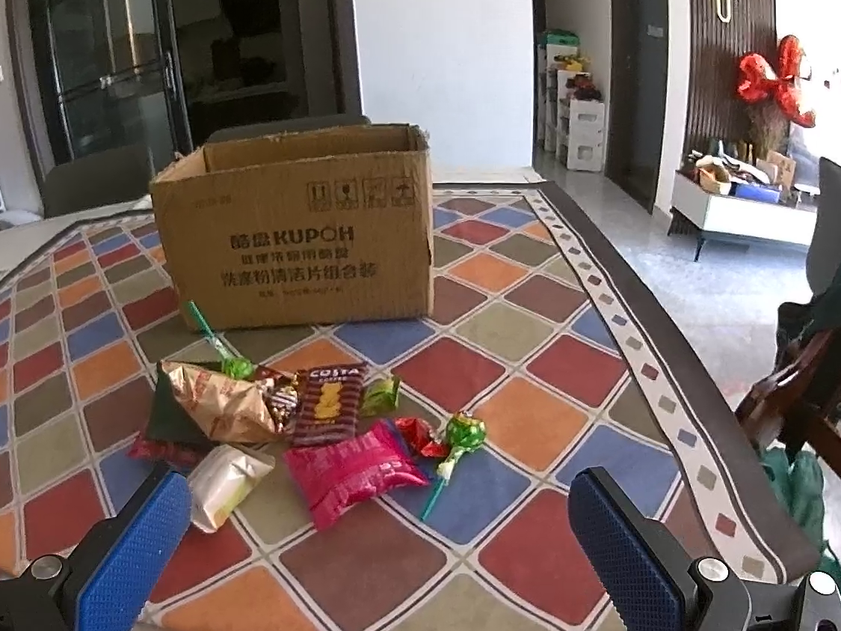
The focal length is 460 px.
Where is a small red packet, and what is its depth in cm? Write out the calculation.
Pixel: (337, 477)
Opposite edges: (302, 491), (403, 448)
Span in pixels = sqrt((403 - 302)^2 + (491 - 448)^2) = 110 px
Actual span ≈ 6.4 cm
Distance from the camera = focal length * actual span / span in pixels = 460 * 6.4 / 110 = 26.8 cm
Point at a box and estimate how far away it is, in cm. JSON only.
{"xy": [308, 227], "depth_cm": 35.2}
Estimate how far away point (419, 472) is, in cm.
26.4
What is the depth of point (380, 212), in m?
0.34
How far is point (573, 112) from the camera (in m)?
3.11
